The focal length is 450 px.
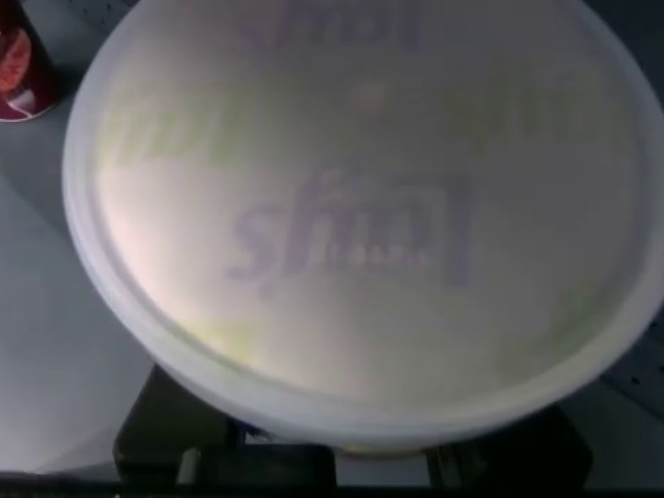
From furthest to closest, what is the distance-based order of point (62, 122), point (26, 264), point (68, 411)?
1. point (62, 122)
2. point (26, 264)
3. point (68, 411)

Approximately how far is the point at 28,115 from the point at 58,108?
0.078 ft

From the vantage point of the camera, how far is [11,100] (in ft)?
1.04

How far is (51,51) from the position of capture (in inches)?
15.19

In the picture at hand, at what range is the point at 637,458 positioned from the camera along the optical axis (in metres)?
0.25

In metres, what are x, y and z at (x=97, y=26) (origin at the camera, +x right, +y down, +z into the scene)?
(-0.217, -0.207, 0.403)

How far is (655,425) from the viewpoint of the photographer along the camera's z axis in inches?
10.32

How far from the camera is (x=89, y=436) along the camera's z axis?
0.23m

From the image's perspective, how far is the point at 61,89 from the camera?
0.35 metres

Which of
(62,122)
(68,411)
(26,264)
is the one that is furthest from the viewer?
(62,122)

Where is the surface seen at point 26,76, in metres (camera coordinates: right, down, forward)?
(-0.222, -0.126, 0.312)

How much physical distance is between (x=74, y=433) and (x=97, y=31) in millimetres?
358

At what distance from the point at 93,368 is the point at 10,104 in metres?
0.22

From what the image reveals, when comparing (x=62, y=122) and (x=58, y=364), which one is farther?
(x=62, y=122)

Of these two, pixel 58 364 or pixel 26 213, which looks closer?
pixel 58 364

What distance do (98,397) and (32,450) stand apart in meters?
0.04

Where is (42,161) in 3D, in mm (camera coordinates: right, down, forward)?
(-217, -66, 321)

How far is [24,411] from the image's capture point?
23.1 centimetres

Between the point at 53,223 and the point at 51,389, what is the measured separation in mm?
116

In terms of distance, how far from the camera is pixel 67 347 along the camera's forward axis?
25.1 cm

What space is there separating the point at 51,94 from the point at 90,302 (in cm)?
18.6

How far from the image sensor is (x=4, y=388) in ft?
0.78
